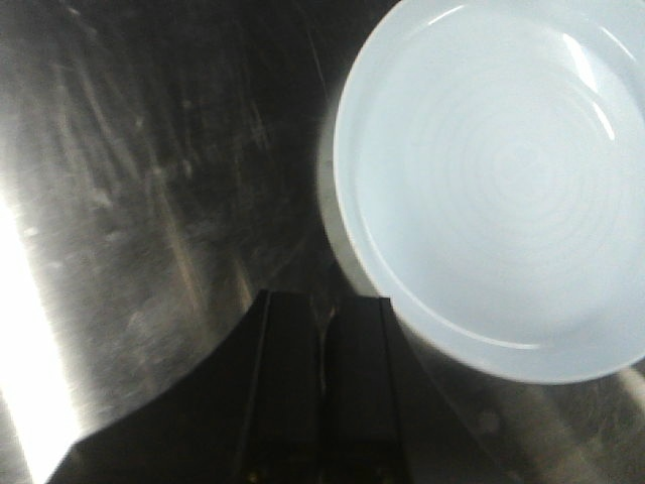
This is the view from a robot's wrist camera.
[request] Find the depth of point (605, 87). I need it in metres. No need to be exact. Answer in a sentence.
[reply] Its depth is about 0.25 m.
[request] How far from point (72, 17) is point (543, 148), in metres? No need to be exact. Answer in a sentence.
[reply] It's about 0.22 m.
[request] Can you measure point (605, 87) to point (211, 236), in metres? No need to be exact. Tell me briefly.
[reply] Around 0.20 m, point to point.
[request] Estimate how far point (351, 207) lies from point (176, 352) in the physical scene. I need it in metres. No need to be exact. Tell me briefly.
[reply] Approximately 0.10 m.
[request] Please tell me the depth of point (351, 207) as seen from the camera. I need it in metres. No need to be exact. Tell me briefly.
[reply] Roughly 0.22 m.
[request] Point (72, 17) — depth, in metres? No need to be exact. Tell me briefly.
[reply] 0.21 m from the camera.
